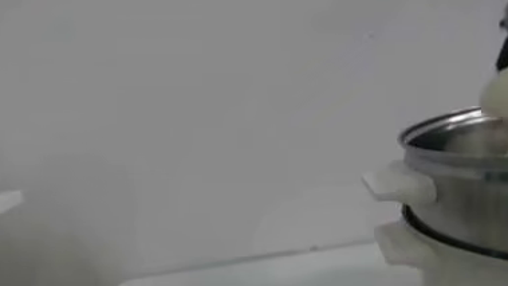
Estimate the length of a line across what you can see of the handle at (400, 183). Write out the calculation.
Physical size ≈ 5.6 cm
Endpoints: (363, 183), (433, 183)
Size in pixels = 433 − 363 = 70 px
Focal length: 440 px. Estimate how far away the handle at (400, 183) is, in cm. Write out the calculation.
Distance = focal length × physical size / size in pixels = 440 × 5.6 / 70 = 35.2 cm
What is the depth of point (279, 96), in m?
0.694
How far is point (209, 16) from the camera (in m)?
0.676
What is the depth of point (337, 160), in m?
0.711
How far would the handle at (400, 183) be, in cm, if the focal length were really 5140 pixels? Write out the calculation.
Distance = focal length × physical size / size in pixels = 5140 × 5.6 / 70 = 411.2 cm
